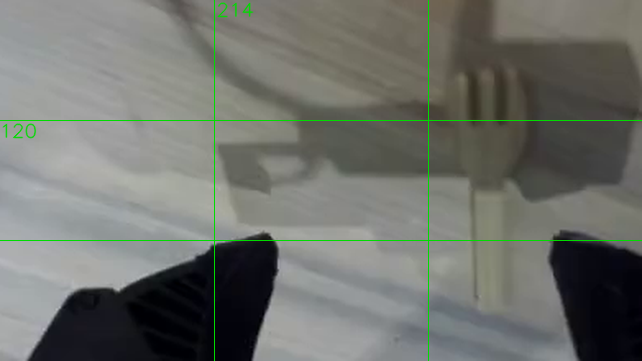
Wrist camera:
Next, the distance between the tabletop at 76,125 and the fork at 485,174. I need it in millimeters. Close to 145 mm.
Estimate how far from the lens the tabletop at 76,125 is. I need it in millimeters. I'd say 226 mm.
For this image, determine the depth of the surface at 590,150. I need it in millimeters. Close to 201 mm.
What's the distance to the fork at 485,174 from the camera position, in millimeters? I'd say 210 mm.
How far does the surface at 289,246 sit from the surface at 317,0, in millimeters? 104 mm
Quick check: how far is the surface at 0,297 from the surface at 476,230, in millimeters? 217 mm
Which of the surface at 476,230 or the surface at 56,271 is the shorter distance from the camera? I'd say the surface at 476,230.
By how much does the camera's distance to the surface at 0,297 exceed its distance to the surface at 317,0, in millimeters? The surface at 0,297 is 109 mm farther back.
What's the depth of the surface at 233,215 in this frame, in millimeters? 243 mm, roughly.
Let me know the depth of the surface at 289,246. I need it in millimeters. Around 249 mm.
